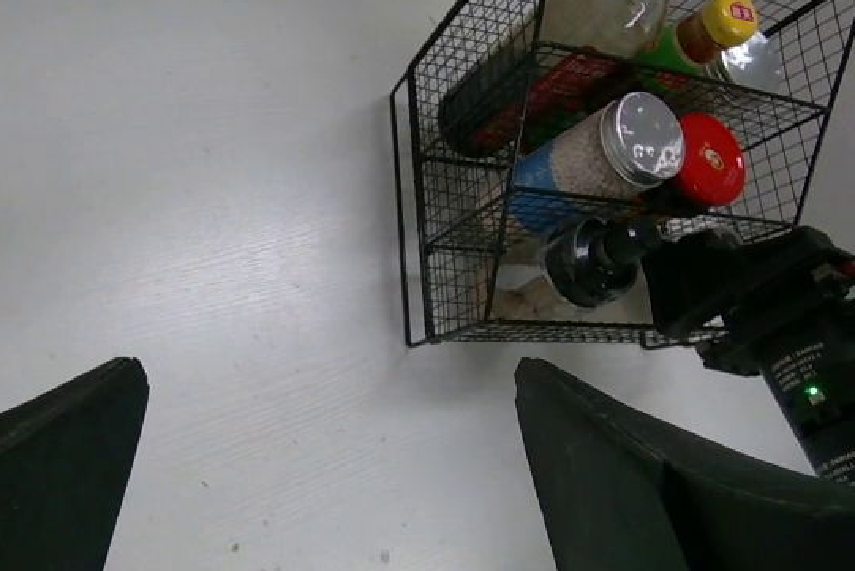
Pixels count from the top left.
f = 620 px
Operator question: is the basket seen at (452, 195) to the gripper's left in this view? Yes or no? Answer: No
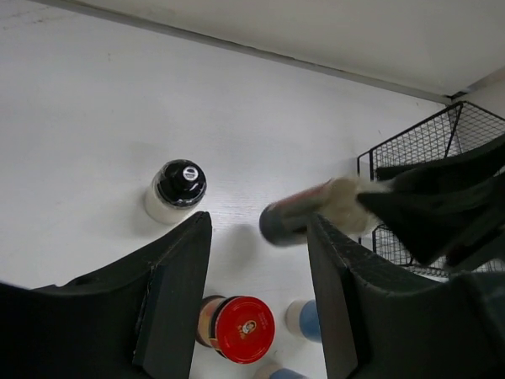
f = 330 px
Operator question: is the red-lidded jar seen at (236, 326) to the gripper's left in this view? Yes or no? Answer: Yes
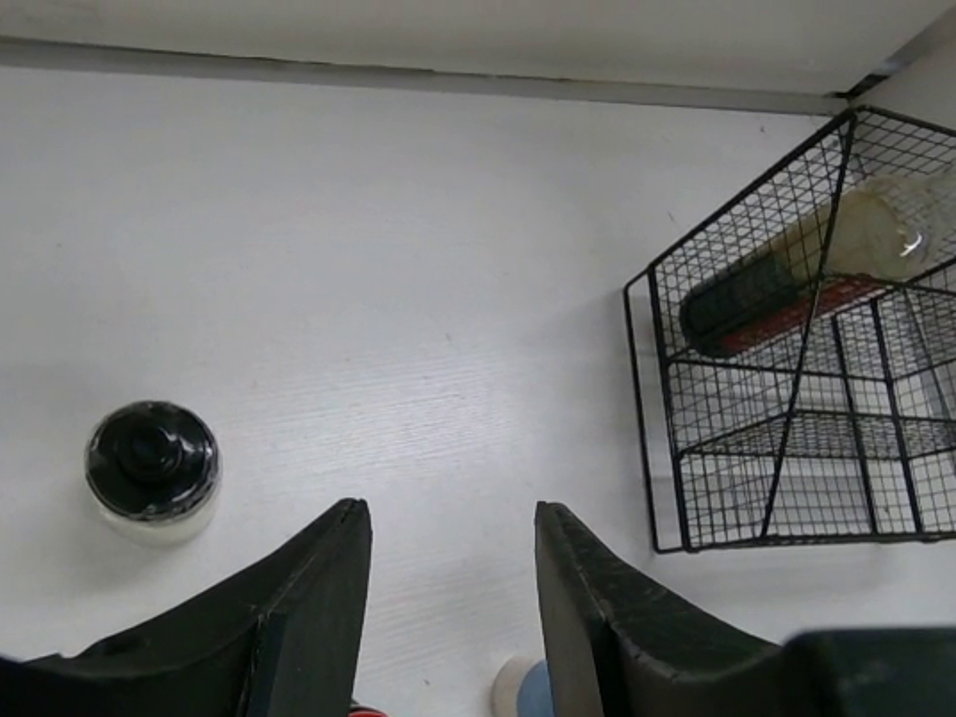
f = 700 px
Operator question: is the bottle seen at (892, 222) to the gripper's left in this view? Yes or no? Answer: No
